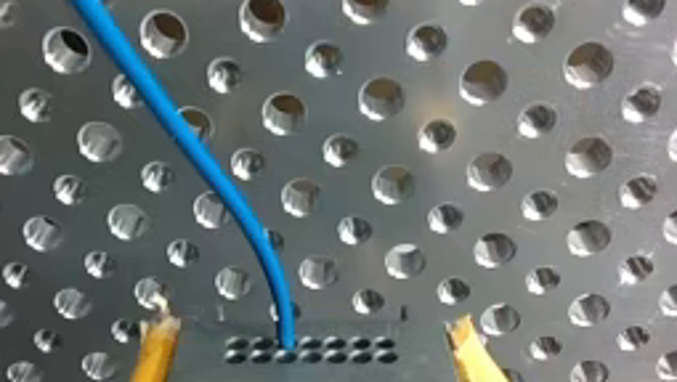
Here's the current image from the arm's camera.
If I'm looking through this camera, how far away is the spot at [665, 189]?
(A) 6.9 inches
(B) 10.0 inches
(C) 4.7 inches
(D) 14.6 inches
A
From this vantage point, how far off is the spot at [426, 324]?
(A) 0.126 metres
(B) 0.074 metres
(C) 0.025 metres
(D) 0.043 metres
A
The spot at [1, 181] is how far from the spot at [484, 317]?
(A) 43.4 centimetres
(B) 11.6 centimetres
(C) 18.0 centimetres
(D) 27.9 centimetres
B
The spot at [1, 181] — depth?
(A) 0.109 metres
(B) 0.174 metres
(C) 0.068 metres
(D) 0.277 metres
B
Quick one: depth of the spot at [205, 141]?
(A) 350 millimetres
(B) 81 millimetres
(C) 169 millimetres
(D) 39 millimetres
C
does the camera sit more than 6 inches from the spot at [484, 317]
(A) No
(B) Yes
B
